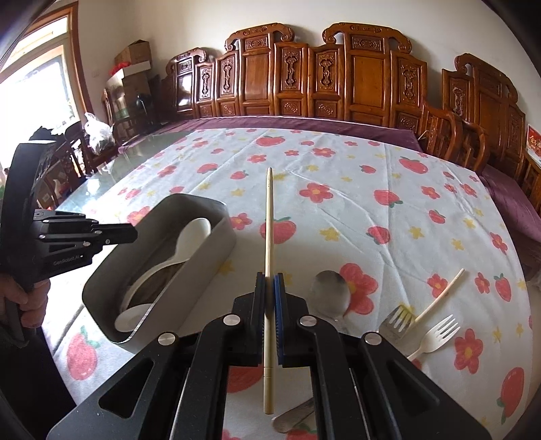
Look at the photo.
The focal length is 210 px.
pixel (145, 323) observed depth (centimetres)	15
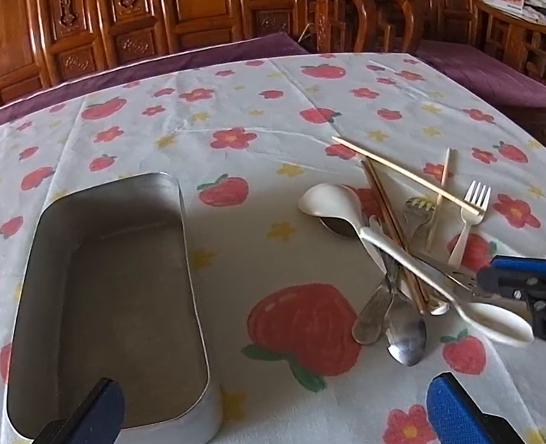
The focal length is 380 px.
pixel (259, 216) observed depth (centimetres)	34
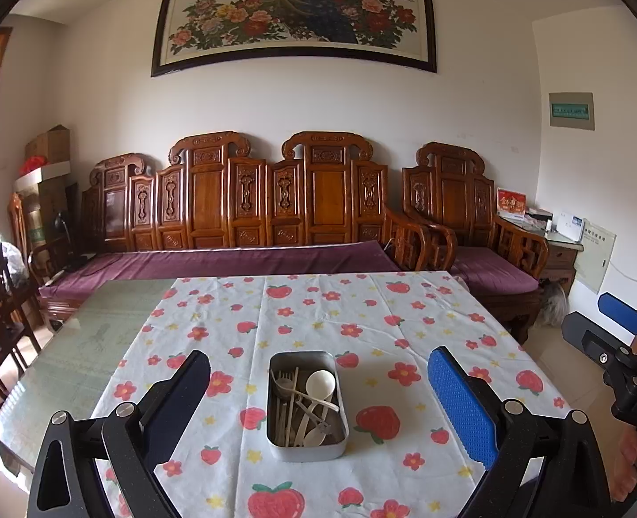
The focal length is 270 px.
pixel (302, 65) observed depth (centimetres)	131
